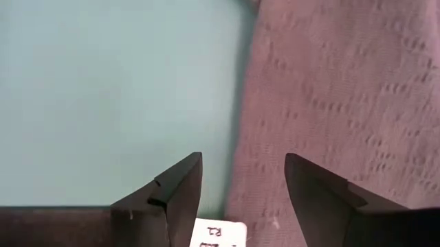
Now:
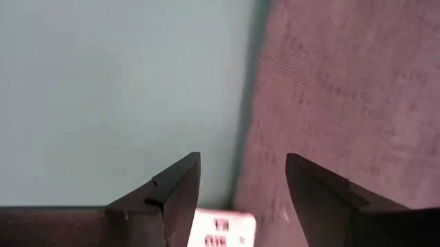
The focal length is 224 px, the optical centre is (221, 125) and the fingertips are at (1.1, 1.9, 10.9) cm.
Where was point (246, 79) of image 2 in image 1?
[235, 95]
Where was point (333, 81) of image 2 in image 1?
[317, 95]
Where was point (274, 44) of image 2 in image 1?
[259, 65]
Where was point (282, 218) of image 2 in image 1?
[272, 227]
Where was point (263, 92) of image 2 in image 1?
[250, 107]
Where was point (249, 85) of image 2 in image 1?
[238, 99]
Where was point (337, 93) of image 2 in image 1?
[321, 107]
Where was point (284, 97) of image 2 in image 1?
[271, 111]
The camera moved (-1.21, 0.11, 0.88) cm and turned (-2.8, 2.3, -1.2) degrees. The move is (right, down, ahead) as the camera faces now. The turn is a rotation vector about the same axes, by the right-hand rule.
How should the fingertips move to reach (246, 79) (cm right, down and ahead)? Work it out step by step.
Same point in image 1: (235, 95)
Lens distortion: small
Corrected for the turn = (235, 95) rotated by (2.8, -2.3, 1.2) degrees = (227, 84)
Disparity in x = 227 - 246 = -19 px
Pixels from centre = 227 - 221 = 6 px
Depth = (focal length × move right - pixels from centre × move ahead) / disparity = (224 × (-1.21) - 6 × 0.88) / (-19) = (-271.04 - 5.28) / (-19) = -276.32 / (-19) = 14.5 cm
Right of the camera = (x - centre x) × depth / focal length = (246 - 221) × 14.5 / 224 = 1.6 cm
Down from the camera = (y - centre y) × depth / focal length = (79 - 125) × 14.5 / 224 = -3.0 cm
From the fingertips = (right, down, depth) - fingertips = (1.6, -3.0, 14.5) - (1.1, 1.9, 10.9) = (0.5, -4.9, 3.6) cm
Between the fingers? no
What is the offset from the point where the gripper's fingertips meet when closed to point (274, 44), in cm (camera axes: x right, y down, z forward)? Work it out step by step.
Same point in image 1: (259, 65)
Lens distortion: small
Corrected for the turn = (259, 65) rotated by (2.8, -2.3, 1.2) degrees = (252, 54)
Disparity in x = 252 - 274 = -22 px
Pixels from centre = 252 - 221 = 31 px
Depth = (focal length × move right - pixels from centre × move ahead) / disparity = (224 × (-1.21) - 31 × 0.88) / (-22) = (-271.04 - 27.28) / (-22) = -298.32 / (-22) = 13.6 cm
Right of the camera = (x - centre x) × depth / focal length = (274 - 221) × 13.6 / 224 = 3.2 cm
Down from the camera = (y - centre y) × depth / focal length = (44 - 125) × 13.6 / 224 = -4.9 cm
From the fingertips = (right, down, depth) - fingertips = (3.2, -4.9, 13.6) - (1.1, 1.9, 10.9) = (2.1, -6.8, 2.7) cm
Between the fingers? no
